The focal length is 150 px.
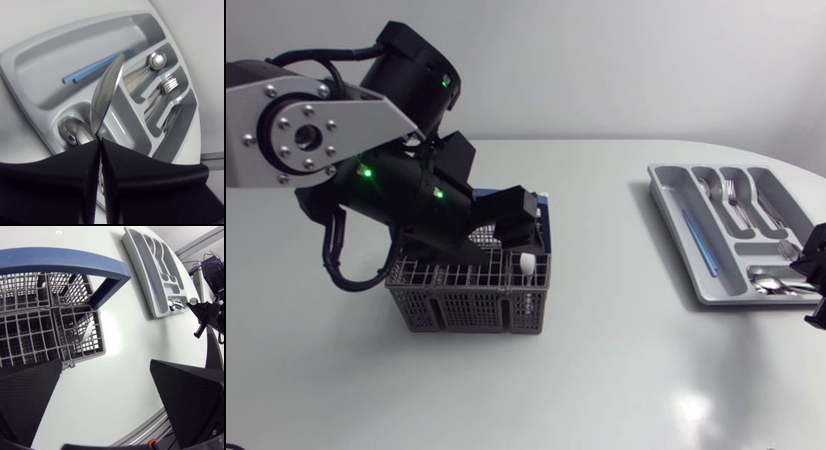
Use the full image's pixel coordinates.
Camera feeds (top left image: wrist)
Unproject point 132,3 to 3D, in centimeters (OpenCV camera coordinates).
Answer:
(6.7, -32.7, 37.9)

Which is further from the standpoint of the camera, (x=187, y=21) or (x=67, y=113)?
(x=187, y=21)

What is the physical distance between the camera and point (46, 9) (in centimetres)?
19.6

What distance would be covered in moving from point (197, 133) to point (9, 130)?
55.8 centimetres

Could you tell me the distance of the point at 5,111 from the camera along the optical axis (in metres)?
0.145

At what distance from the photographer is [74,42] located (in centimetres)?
21.4

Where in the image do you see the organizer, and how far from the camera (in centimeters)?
[28,62], 16.5 centimeters

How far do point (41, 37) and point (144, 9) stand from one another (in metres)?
0.425

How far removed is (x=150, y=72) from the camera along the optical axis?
0.338 metres

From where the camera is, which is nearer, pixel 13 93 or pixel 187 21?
pixel 13 93

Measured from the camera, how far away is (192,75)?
1.923 ft

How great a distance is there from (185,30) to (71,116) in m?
0.560

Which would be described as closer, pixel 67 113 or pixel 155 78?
pixel 67 113

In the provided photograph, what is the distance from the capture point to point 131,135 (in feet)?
0.798

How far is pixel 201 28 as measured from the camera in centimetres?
44.7

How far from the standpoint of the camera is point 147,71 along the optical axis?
33.2 centimetres

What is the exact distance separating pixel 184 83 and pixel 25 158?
38.2 cm

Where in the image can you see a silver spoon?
(108, 89)

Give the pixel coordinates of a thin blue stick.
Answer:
(89, 68)

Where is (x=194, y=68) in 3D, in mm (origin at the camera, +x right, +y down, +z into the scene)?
(352, -176, 566)
